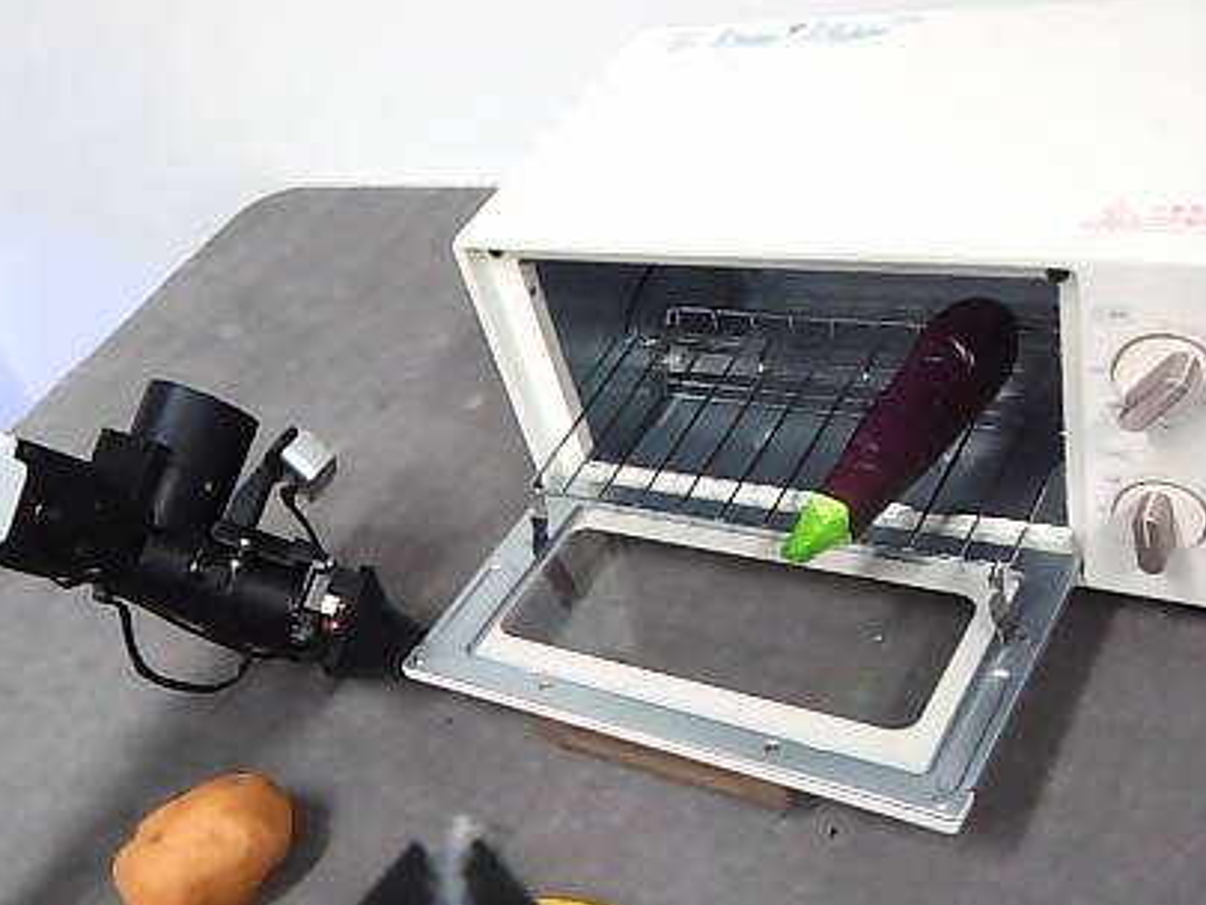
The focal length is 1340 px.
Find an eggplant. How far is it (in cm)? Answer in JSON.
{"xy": [912, 418], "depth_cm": 60.6}
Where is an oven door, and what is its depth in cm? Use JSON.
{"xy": [742, 650], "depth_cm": 69.7}
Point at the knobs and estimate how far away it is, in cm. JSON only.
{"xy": [1162, 382], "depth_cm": 51.0}
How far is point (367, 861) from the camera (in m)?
0.678
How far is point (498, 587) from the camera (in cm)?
73.5
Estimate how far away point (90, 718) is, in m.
0.822
